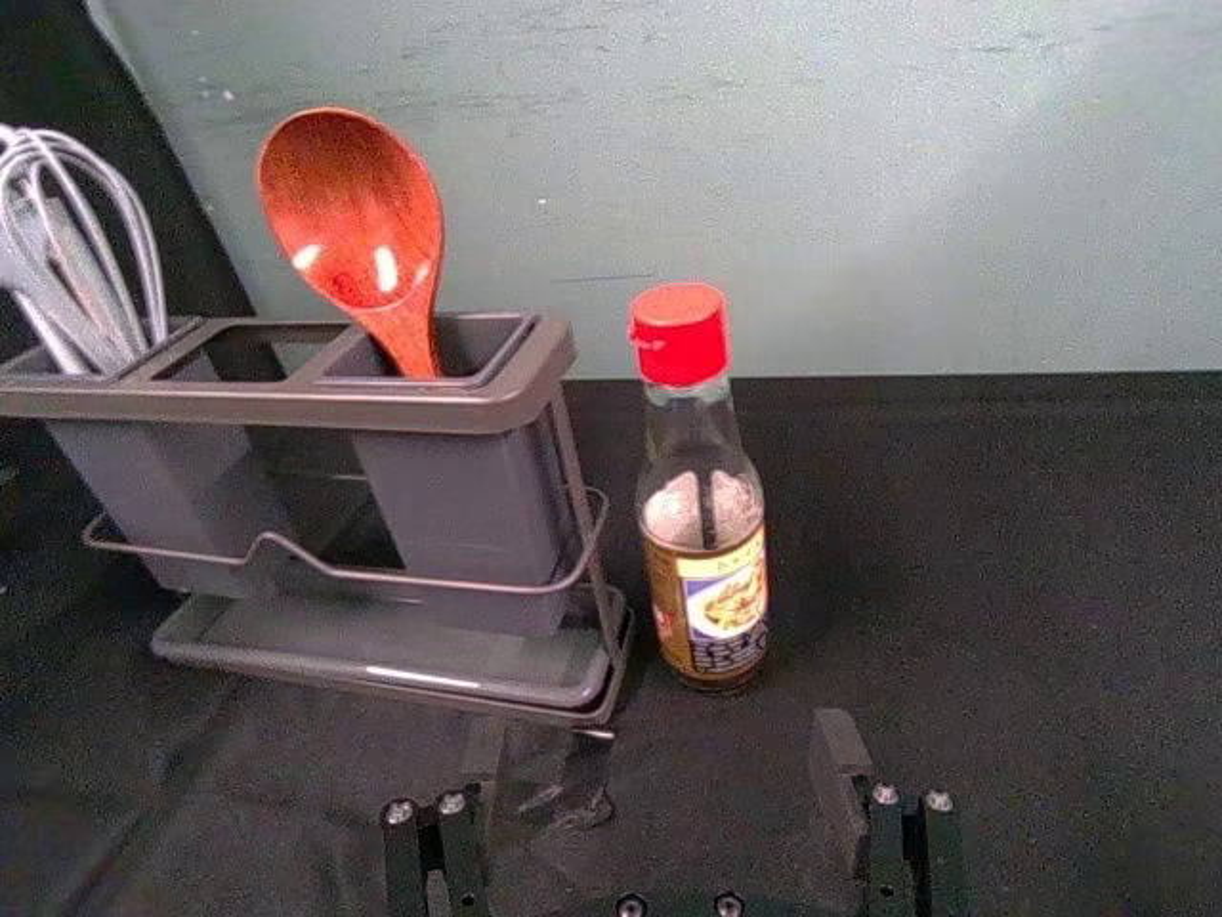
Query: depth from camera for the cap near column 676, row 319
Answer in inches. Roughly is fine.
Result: From where the picture was taken, the cap near column 676, row 319 is about 9 in away.
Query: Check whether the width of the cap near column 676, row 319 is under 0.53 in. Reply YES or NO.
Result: NO.
